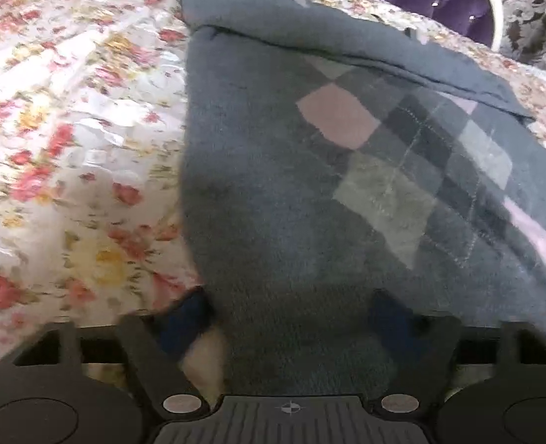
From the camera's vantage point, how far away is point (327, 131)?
245mm

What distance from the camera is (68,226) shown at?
155 millimetres

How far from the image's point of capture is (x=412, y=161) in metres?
0.248

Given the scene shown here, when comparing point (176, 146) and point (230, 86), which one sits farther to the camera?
point (230, 86)

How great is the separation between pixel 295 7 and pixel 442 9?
0.442 metres

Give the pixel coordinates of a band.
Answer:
(344, 43)

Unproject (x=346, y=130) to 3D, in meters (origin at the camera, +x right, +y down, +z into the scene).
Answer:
(0.052, -0.065, 0.253)

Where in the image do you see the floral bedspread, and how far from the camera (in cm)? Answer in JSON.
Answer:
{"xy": [36, 137], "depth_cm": 19.9}

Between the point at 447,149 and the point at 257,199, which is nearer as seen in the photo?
the point at 257,199

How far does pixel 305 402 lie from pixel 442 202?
0.645 feet

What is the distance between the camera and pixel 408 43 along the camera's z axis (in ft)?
1.441

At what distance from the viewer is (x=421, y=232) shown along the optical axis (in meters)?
0.193

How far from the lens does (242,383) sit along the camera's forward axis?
127 mm

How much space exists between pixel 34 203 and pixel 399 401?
0.606 feet

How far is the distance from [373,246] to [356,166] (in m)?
0.065

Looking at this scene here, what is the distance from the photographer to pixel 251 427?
0.184 feet

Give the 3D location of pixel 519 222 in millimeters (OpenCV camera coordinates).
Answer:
(183, 1, 230)

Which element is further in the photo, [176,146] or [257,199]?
[176,146]

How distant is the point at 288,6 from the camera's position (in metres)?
0.405
